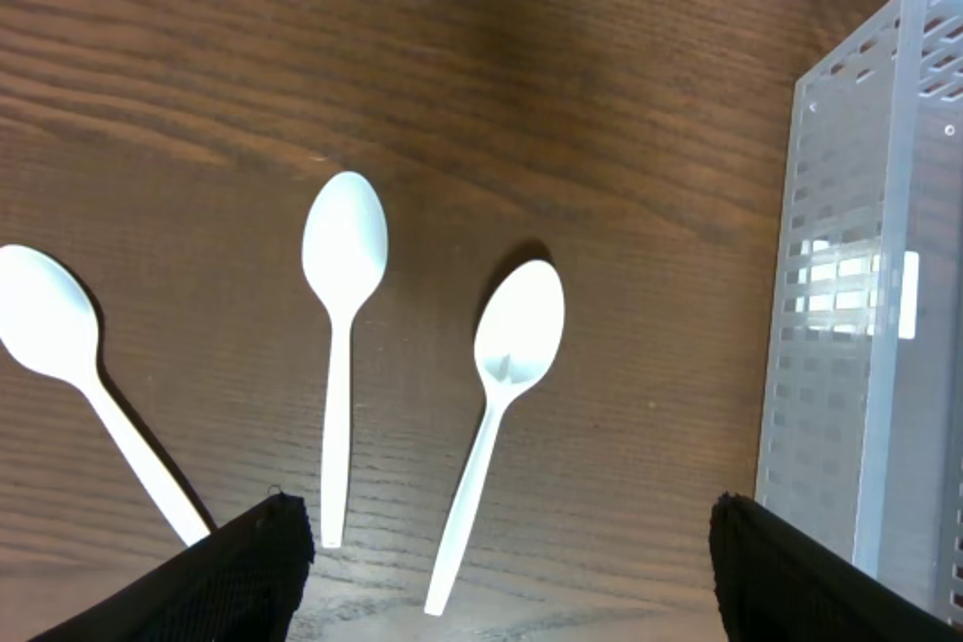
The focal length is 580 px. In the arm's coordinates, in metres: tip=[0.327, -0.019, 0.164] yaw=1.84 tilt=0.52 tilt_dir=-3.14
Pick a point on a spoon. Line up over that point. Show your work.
Spoon: at (41, 311)
Going straight down, the gripper lands at: (444, 412)
Gap right in the image ≈ -0.172 m
Gap up in the image ≈ 0.044 m
Image right, in the arm's axes = (cos(yaw), sin(yaw)) = (cos(1.84), sin(1.84)) = (-0.266, 0.964)
Image up, in the arm's axes = (-sin(yaw), cos(yaw)) = (-0.964, -0.266)
Move = gap right × image right + gap up × image up = -0.172 × (-0.266, 0.964) + 0.044 × (-0.964, -0.266) = (0.003, -0.178) m
Target = tip + move = (0.327, -0.019) + (0.003, -0.178) = (0.330, -0.197) m
Distance to move = √(0.003² + (-0.178)²) = 0.178 m
Lined up to begin with (within 0.02 m)? 0.178 ≥ 0.02, so no
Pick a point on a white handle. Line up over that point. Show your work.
White handle: at (148, 466)
Going straight down, the gripper lands at: (444, 412)
Gap right in the image ≈ -0.129 m
Gap up in the image ≈ -0.023 m
Image right, in the arm's axes = (cos(yaw), sin(yaw)) = (cos(1.84), sin(1.84)) = (-0.266, 0.964)
Image up, in the arm's axes = (-sin(yaw), cos(yaw)) = (-0.964, -0.266)
Move = gap right × image right + gap up × image up = -0.129 × (-0.266, 0.964) + (-0.023) × (-0.964, -0.266) = (0.056, -0.118) m
Target = tip + move = (0.327, -0.019) + (0.056, -0.118) = (0.383, -0.137) m
Distance to move = √(0.056² + (-0.118)²) = 0.131 m
Lined up to begin with (within 0.02 m)? 0.131 ≥ 0.02, so no
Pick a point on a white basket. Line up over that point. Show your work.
White basket: at (913, 469)
Going straight down, the gripper lands at: (444, 412)
Gap right in the image ≈ 0.245 m
Gap up in the image ≈ -0.032 m
Image right, in the arm's axes = (cos(yaw), sin(yaw)) = (cos(1.84), sin(1.84)) = (-0.266, 0.964)
Image up, in the arm's axes = (-sin(yaw), cos(yaw)) = (-0.964, -0.266)
Move = gap right × image right + gap up × image up = 0.245 × (-0.266, 0.964) + (-0.032) × (-0.964, -0.266) = (-0.034, 0.245) m
Target = tip + move = (0.327, -0.019) + (-0.034, 0.245) = (0.293, 0.226) m
Distance to move = √((-0.034)² + 0.245²) = 0.247 m
Lined up to begin with (within 0.02 m)? 0.247 ≥ 0.02, so no
